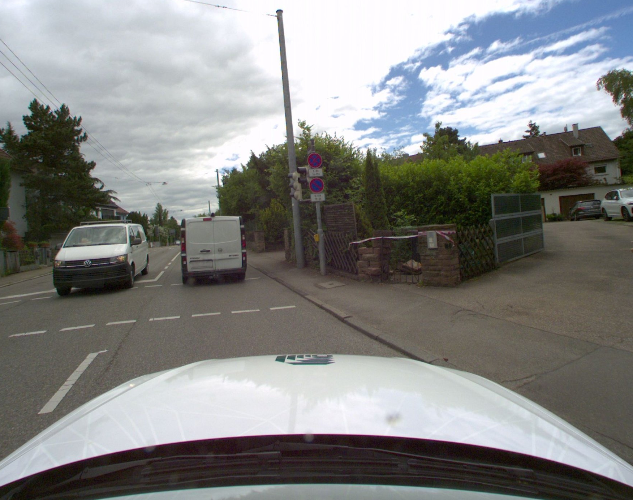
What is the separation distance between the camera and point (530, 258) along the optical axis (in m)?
9.50

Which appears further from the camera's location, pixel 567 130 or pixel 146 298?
pixel 567 130

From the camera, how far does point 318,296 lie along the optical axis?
7.34 meters

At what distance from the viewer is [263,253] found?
18.9 metres

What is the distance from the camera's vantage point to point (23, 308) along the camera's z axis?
7.67 m

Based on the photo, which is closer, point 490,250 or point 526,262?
point 490,250

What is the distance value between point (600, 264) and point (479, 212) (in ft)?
9.78

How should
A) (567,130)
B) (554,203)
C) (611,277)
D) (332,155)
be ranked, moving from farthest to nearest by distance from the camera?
(567,130)
(554,203)
(332,155)
(611,277)

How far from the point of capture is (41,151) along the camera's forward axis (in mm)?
25579

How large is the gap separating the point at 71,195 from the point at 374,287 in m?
30.8

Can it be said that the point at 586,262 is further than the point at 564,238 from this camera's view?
No

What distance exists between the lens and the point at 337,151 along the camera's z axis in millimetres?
12973

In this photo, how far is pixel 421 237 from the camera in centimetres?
723

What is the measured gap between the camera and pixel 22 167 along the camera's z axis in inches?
1068

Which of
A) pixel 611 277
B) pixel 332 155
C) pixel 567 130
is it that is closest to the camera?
pixel 611 277

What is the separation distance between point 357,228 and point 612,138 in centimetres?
4938

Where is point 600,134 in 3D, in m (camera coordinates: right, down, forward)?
(35.06, -14.26, 44.28)

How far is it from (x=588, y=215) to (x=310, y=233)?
953 inches

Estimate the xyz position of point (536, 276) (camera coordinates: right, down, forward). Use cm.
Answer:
(445, 50, 744)

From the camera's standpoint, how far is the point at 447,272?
7016 mm

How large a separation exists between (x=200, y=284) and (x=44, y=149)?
25205 mm

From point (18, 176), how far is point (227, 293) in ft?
99.3

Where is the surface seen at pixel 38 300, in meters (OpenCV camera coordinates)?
(-7.20, 1.28, 8.81)
